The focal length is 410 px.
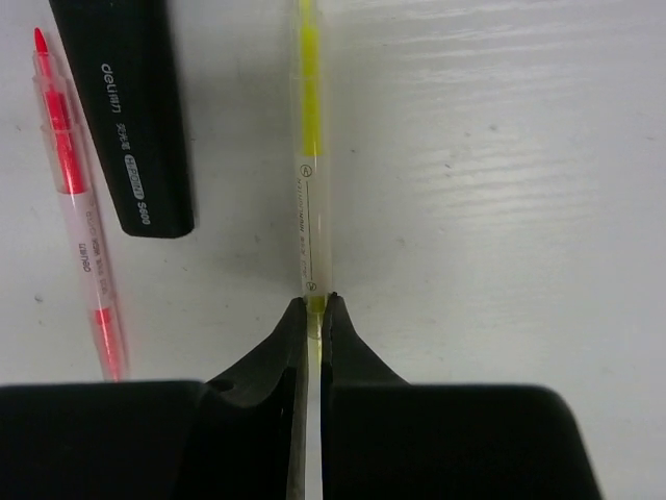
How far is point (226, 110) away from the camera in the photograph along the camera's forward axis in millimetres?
122

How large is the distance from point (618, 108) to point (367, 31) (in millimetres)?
77

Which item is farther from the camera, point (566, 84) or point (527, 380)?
point (527, 380)

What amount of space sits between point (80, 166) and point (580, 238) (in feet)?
0.552

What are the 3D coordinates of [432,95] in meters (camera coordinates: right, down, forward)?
(0.028, -0.045, 0.118)

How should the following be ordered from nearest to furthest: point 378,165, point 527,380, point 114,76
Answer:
1. point 114,76
2. point 378,165
3. point 527,380

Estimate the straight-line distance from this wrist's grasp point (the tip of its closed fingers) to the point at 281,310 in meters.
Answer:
0.022

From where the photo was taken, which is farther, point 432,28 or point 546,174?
point 546,174

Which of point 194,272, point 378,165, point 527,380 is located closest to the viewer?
point 378,165

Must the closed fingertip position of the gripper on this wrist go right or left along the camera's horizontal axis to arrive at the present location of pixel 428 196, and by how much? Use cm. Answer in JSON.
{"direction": "right", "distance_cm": 3.6}

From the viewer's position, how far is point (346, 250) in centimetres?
14.8

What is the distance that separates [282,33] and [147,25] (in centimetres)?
3.4

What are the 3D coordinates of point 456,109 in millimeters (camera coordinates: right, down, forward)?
(36, -42, 120)

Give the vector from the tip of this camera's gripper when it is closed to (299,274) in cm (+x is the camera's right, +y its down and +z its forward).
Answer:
(-0.8, -1.1, 0.5)

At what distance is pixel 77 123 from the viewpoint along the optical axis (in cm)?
12.4

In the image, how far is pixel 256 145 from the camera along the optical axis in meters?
0.127

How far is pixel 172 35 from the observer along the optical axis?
0.111 meters

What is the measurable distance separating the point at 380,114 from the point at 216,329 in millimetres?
108

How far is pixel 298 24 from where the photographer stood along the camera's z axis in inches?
4.28

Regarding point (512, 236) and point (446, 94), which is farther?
point (512, 236)

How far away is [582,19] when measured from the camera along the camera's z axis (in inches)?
4.20

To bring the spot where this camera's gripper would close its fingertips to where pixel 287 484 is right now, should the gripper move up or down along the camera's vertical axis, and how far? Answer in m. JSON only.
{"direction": "down", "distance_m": 0.020}

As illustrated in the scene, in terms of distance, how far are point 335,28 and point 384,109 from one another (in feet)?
0.084

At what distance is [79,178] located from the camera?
0.425 feet

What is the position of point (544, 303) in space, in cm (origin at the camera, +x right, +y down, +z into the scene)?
(8.2, 2.0, 15.9)

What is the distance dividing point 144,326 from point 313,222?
0.090m

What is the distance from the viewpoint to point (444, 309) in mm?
162
